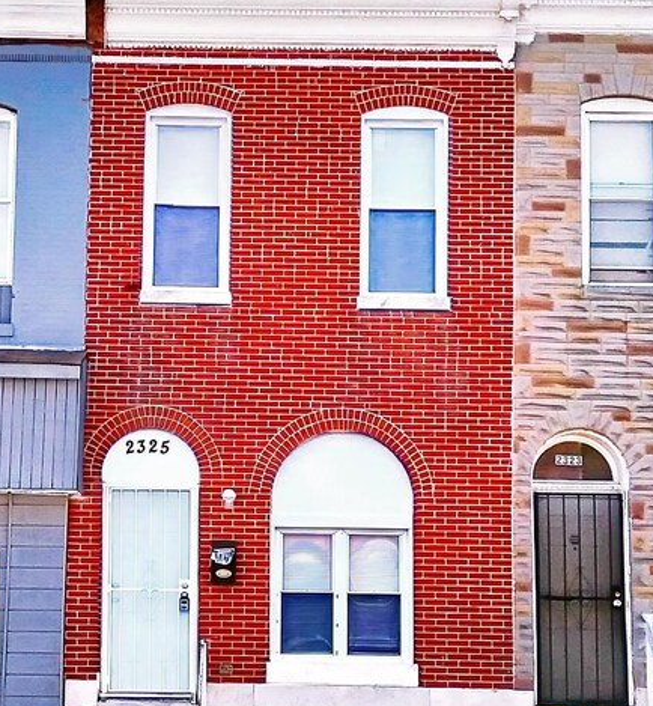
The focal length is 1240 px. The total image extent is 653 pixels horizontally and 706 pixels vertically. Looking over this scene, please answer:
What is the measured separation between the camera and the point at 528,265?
11.8 meters

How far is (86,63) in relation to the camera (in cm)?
1180

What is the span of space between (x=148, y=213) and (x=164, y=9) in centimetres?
195

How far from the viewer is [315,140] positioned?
11.8 m

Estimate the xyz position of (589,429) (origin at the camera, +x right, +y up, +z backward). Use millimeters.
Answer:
(2452, -715, -11703)

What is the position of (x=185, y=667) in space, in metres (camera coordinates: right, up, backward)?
(-1.29, -2.89, -11.47)

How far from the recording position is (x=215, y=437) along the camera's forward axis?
11577 mm

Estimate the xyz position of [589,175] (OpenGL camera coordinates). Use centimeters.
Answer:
(252, 171, -1199)

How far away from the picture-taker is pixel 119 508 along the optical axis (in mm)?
11610

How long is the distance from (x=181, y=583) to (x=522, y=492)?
3.27 metres

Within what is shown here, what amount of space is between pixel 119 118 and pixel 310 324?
2.68 meters

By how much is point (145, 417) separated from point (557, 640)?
4392 millimetres

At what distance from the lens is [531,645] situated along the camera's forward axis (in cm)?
1150

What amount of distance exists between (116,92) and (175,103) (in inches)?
22.5

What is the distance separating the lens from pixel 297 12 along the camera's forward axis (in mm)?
11788

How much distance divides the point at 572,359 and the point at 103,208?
183 inches

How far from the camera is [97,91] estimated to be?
1179 centimetres

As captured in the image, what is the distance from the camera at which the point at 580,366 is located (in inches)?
462
